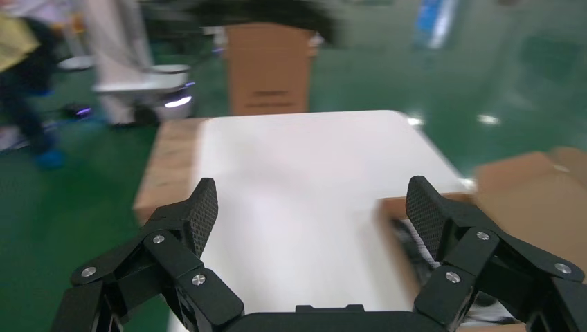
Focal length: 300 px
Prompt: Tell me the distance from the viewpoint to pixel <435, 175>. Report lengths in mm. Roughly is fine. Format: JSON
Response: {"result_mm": 656}

